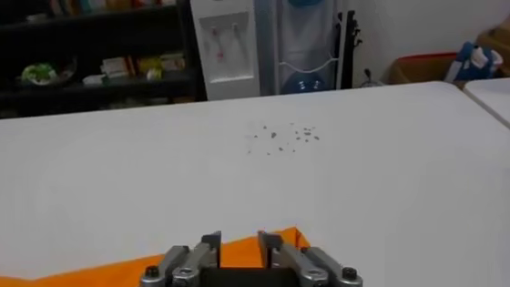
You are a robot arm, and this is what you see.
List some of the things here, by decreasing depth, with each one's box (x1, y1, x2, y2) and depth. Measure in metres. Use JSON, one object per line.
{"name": "cardboard box", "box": [389, 53, 456, 85], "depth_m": 1.753}
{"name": "blue water jug", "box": [282, 72, 327, 94], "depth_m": 1.685}

